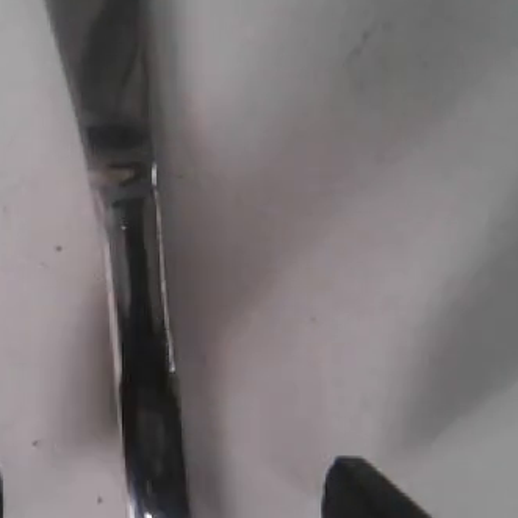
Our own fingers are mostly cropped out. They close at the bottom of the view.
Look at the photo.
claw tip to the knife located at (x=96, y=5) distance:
8 cm
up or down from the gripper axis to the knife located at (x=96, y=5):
up
